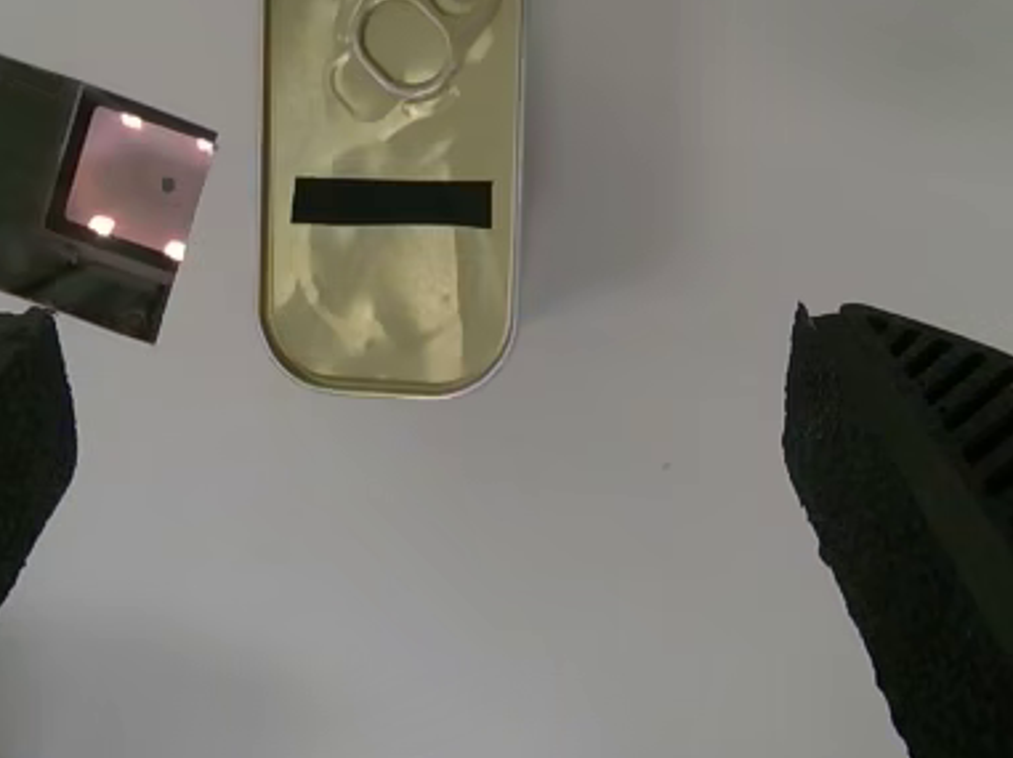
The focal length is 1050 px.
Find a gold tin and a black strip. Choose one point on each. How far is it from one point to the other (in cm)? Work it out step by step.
Gold tin: at (392, 11), depth ≈ 21.9 cm
Black strip: at (328, 203), depth ≈ 22.1 cm
Difference in the image plane ≈ 4.2 cm
Depth difference = 22.1 - 21.9 = 0.2 cm
Straight-line distance = sqrt(difference in the image plane^2 + depth difference^2) = sqrt(4.2^2 + 0.2^2) = 4.2 cm
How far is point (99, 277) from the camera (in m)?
0.280
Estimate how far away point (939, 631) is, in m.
0.078
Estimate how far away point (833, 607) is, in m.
0.273
